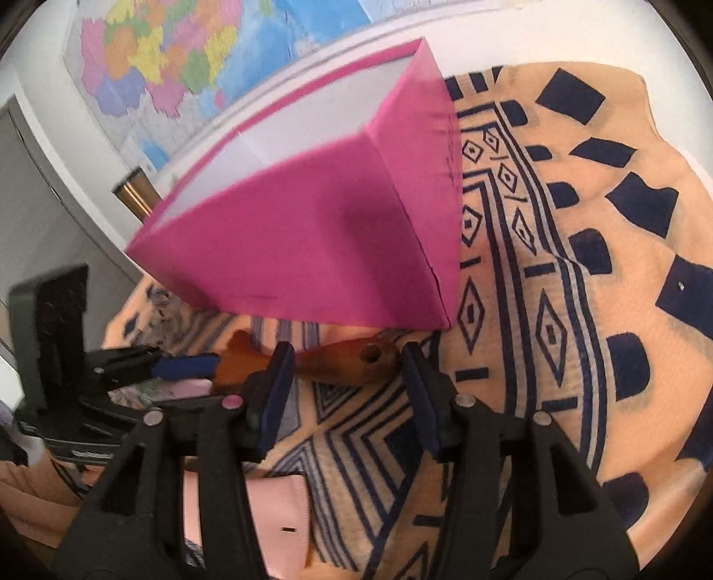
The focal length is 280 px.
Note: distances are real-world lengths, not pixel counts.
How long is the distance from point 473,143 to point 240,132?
30.9cm

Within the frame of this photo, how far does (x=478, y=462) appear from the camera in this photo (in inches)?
1.97

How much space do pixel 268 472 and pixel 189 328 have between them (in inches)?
7.41

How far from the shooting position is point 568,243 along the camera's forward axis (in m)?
0.116

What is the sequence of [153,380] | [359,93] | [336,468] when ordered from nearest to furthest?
[336,468]
[153,380]
[359,93]

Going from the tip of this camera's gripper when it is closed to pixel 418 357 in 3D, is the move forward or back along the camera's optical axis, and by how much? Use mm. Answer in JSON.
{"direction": "back", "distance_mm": 28}

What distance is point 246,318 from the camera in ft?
0.711

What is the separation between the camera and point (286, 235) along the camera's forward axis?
0.105 metres

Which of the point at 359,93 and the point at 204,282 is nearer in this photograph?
the point at 204,282

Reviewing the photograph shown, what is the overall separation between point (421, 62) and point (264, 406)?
0.618ft

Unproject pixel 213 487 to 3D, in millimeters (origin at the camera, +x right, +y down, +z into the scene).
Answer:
(-30, 48, 44)

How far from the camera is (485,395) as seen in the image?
0.324ft

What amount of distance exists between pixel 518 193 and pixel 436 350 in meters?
0.128

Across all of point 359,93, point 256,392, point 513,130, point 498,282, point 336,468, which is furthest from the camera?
point 359,93

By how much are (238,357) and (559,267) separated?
0.202 meters

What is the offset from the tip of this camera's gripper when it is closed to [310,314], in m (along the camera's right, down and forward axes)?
(-0.023, -0.015, 0.039)

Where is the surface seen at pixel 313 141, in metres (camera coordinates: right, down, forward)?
(-0.041, -0.179, 0.323)

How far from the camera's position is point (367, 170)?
68 mm

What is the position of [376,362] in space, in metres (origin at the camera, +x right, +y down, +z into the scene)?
(0.014, 0.036, 0.119)

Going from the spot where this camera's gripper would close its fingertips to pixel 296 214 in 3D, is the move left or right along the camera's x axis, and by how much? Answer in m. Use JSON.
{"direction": "left", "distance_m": 0.018}

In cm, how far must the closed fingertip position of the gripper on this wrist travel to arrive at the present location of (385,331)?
2.8

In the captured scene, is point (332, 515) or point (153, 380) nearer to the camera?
point (332, 515)

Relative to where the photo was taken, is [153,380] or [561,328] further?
[153,380]

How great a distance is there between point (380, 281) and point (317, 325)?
7.8 cm

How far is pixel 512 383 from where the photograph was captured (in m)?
0.096

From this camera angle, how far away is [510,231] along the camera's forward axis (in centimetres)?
14.3

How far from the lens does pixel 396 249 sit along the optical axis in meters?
0.091
